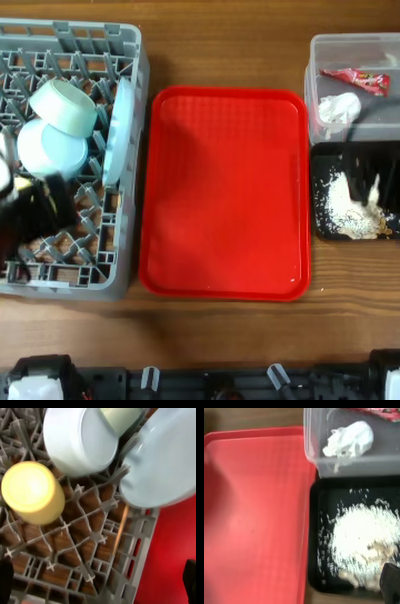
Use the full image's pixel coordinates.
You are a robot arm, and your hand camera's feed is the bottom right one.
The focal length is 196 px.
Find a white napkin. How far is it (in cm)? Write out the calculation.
Position in the image: (349, 439)
Endpoints: (322, 451), (373, 433)
Span in the image = sqrt((373 - 322)^2 + (451 - 433)^2) = 54 px
True span: about 9.1 cm
Depth = focal length * true span / span in the image = 196 * 9.1 / 54 = 33.0 cm
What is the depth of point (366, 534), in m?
0.33
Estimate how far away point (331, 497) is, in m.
0.36
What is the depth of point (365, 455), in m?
0.36
